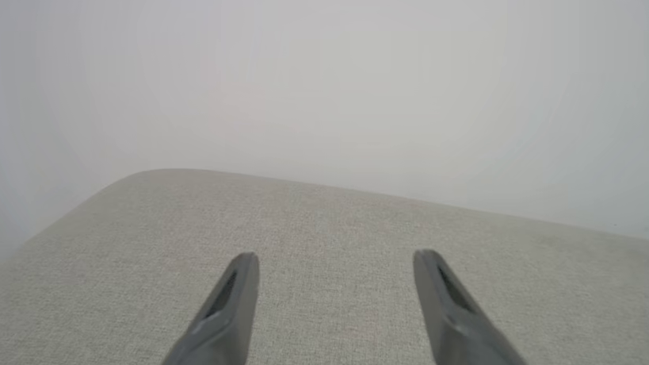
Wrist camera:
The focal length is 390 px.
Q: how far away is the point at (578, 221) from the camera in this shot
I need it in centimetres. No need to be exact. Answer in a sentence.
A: The camera is separated from the point at (578, 221) by 74 centimetres.
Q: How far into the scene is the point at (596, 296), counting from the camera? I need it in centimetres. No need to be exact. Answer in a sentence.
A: In this image, the depth of the point at (596, 296) is roughly 37 centimetres.
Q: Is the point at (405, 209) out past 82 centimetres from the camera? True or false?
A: False.
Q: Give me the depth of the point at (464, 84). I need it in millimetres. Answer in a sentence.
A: In camera coordinates, the point at (464, 84) has a depth of 660 millimetres.
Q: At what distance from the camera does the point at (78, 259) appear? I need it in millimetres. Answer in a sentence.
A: The range from the camera to the point at (78, 259) is 365 millimetres.
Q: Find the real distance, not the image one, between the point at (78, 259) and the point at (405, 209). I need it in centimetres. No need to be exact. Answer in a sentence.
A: The estimated distance from the point at (405, 209) to the point at (78, 259) is 37 centimetres.
